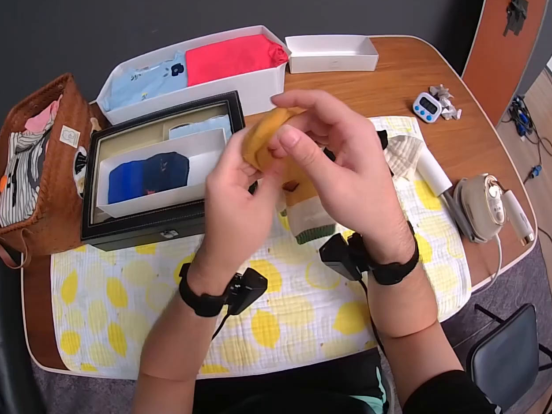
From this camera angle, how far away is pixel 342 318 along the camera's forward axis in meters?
0.420

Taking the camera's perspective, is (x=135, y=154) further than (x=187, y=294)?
Yes

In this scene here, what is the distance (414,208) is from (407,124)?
0.660ft

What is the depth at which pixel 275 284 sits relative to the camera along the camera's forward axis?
0.439 meters

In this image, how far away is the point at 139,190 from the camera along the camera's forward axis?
37.8 cm

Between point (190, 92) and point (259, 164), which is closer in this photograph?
point (259, 164)

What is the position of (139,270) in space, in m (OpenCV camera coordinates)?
(-0.253, 0.120, 0.451)

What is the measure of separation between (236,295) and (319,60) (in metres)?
0.562

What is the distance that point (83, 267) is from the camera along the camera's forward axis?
0.452m

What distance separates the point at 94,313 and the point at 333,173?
0.513 meters

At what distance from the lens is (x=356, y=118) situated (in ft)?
0.630

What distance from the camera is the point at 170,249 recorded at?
1.533ft

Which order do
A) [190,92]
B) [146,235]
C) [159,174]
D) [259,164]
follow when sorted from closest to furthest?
1. [259,164]
2. [159,174]
3. [146,235]
4. [190,92]

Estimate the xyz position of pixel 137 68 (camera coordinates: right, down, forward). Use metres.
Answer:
(-0.336, -0.342, 0.539)

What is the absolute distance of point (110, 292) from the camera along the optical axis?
0.436 metres

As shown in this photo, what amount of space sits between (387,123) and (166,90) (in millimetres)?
493

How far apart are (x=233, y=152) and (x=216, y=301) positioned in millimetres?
165

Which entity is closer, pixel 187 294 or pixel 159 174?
pixel 187 294

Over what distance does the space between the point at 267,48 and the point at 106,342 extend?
0.688m

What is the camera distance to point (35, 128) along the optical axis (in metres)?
0.456

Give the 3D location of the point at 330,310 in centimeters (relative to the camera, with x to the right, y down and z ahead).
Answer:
(9.2, 17.2, 42.5)

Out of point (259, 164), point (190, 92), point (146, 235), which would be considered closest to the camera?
point (259, 164)

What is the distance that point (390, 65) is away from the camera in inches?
24.60
